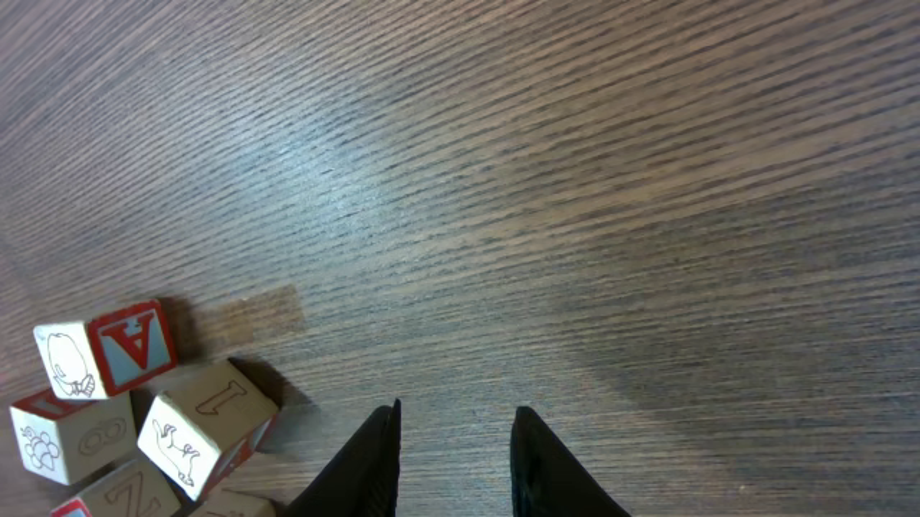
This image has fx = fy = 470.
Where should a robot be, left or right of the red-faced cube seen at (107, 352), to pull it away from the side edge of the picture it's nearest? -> right
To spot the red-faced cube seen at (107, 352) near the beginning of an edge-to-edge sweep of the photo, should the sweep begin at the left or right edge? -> left
